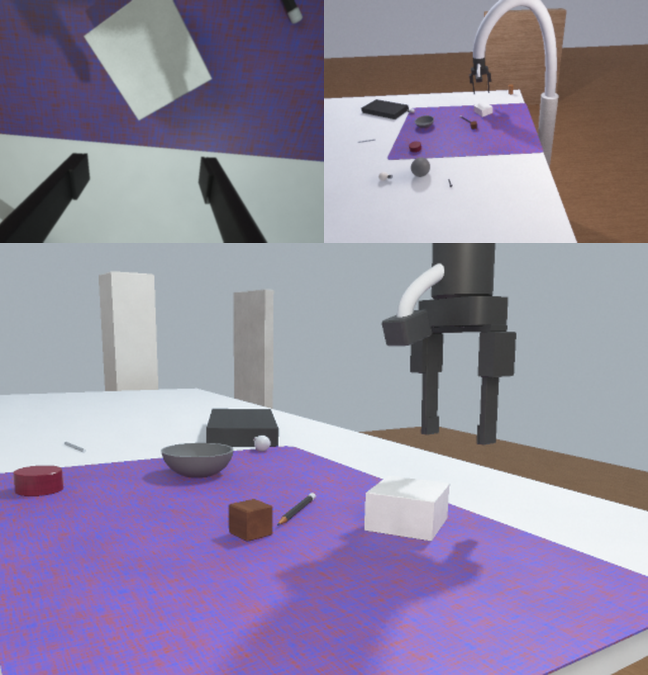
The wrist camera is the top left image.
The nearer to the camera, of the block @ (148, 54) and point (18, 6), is the block @ (148, 54).
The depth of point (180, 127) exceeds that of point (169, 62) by 5.3 cm.
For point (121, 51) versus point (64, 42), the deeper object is point (64, 42).
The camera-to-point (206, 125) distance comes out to 17.5 cm.
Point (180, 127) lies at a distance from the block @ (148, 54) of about 7.9 cm.
